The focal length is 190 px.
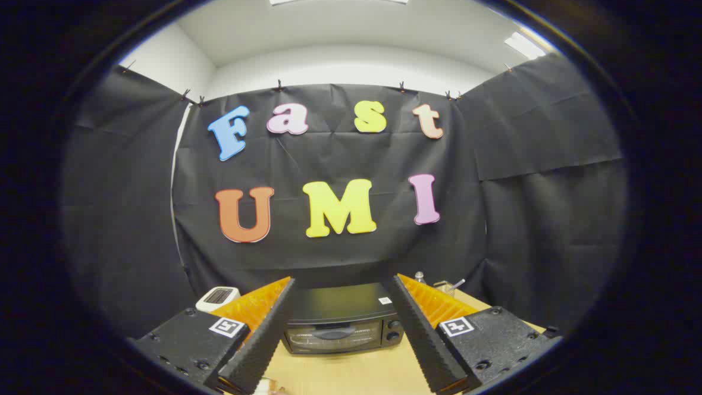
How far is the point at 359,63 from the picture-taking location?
1056mm

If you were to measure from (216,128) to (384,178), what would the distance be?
103.5cm

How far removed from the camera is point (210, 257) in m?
0.748

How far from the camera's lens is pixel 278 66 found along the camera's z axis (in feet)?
3.272

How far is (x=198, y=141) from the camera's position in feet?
2.699

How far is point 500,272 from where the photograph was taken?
819mm

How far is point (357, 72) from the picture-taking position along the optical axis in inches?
40.96

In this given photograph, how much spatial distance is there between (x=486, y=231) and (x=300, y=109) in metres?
1.402

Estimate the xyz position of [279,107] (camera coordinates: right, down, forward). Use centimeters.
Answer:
(-39.9, -59.3, 92.2)

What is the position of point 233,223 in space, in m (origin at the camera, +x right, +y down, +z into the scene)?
(-0.583, 0.147, 0.815)

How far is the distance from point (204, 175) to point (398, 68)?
1540 mm

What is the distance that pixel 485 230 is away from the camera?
97.5cm

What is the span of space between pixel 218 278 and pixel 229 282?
7.5 cm

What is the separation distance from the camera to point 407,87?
1.061m

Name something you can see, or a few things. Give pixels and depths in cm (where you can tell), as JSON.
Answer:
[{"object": "toaster oven", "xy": [341, 320], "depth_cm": 38.7}, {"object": "small white appliance", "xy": [218, 297]}, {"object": "light wooden table", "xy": [353, 377]}]
